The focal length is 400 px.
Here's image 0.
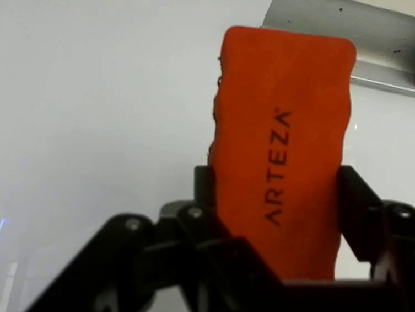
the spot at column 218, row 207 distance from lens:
15.3 cm.
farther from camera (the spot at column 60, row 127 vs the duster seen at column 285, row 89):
The spot at column 60, row 127.
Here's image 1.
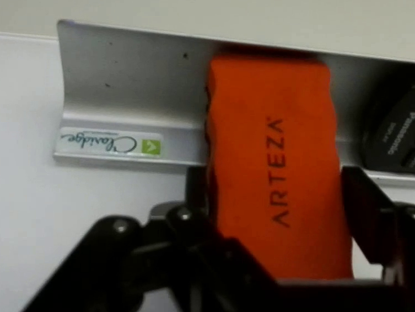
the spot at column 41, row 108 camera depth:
22.4 cm.
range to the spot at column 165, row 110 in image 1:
21.4 cm.
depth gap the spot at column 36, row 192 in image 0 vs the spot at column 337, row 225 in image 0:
10.2 cm.
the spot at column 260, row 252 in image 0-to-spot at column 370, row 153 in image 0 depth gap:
19.0 cm.
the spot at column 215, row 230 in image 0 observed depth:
11.4 cm.
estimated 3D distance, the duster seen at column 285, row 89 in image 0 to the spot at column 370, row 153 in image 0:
21.8 cm.
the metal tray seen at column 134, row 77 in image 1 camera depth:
19.5 cm.
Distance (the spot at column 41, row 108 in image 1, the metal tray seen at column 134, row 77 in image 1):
6.5 cm.
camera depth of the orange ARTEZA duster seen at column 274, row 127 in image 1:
17.3 cm.
